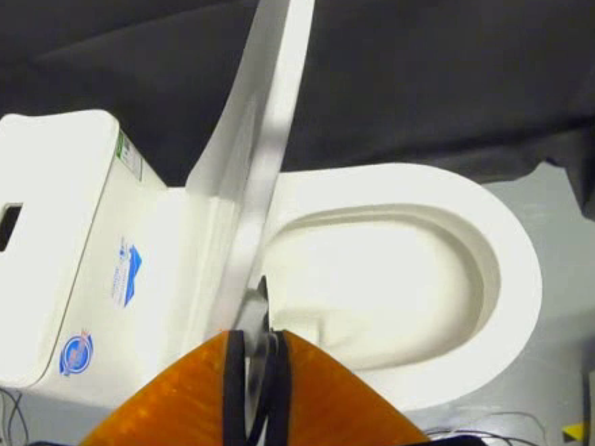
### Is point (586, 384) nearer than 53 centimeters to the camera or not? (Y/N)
N

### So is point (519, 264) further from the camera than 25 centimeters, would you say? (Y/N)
Y

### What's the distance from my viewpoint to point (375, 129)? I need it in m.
0.872 meters

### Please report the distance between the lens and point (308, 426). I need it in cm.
9.6 centimeters

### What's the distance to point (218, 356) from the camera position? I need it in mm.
130 millimeters

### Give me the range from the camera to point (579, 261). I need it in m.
0.998 meters

